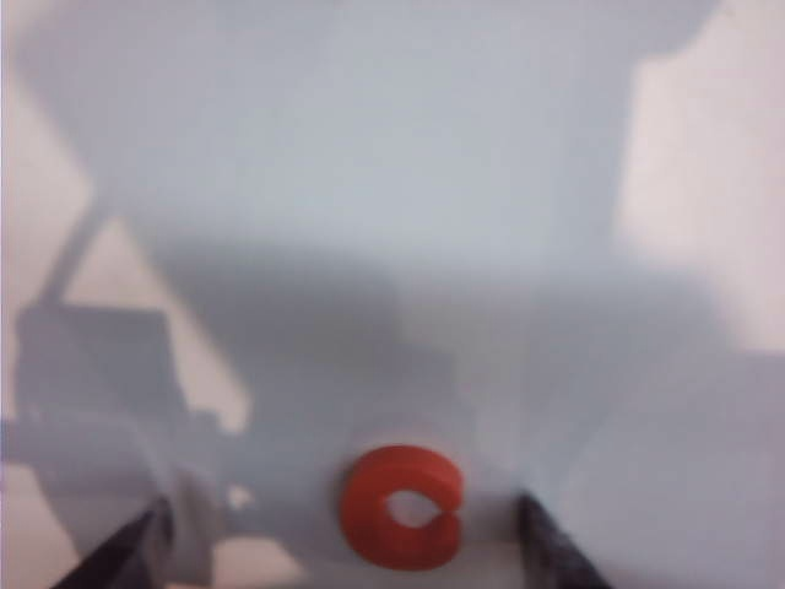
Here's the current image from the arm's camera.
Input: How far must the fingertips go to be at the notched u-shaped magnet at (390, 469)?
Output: It measures 10 millimetres.
